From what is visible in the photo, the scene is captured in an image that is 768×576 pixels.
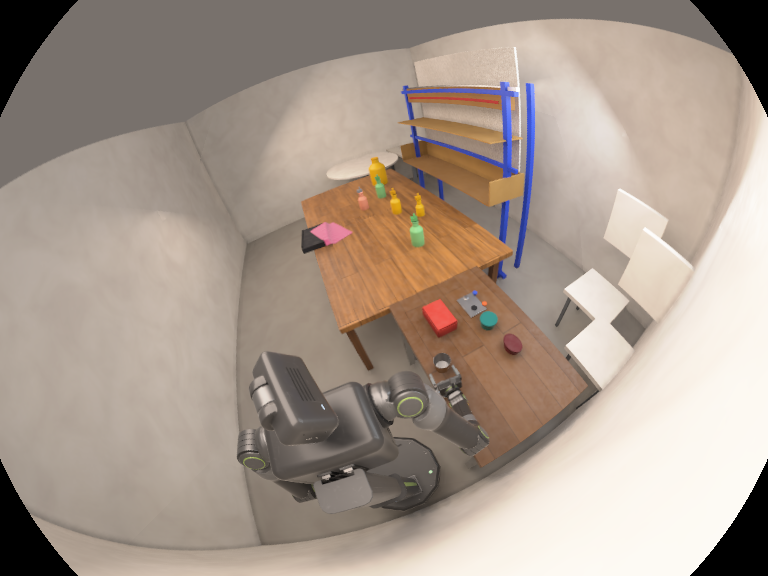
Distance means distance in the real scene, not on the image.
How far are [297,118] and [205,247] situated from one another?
8.453 feet

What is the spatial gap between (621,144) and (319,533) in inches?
156.44

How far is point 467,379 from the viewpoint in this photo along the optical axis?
3.862 ft

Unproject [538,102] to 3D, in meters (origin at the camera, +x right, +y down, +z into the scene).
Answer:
(1.662, -1.996, 1.847)

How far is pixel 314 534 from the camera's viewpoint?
118.4 centimetres

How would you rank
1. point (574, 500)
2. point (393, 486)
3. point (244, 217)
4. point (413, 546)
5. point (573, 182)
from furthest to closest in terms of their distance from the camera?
point (244, 217)
point (573, 182)
point (393, 486)
point (413, 546)
point (574, 500)

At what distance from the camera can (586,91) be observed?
1.260 m

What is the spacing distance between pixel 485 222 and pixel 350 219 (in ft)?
6.461

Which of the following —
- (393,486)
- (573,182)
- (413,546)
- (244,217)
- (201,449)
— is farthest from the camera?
(244,217)

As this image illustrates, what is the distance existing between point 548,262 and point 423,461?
2.533 meters

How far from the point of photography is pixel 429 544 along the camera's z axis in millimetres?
328

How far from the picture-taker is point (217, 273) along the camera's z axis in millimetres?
2851

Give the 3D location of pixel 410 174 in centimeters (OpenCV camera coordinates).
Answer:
(54.9, -235.3, 487.6)

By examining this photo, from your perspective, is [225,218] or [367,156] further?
[367,156]

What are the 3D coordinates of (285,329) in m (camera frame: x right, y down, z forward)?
(-1.112, 0.469, 2.689)

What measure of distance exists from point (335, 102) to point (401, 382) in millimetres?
4535

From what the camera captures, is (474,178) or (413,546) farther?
(474,178)

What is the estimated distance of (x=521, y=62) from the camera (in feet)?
5.486

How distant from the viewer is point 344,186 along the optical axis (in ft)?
10.858

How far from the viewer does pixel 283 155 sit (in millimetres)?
3742

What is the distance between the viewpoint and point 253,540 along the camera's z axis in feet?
3.492

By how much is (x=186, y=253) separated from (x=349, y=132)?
10.948ft

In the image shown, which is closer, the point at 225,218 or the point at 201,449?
the point at 201,449
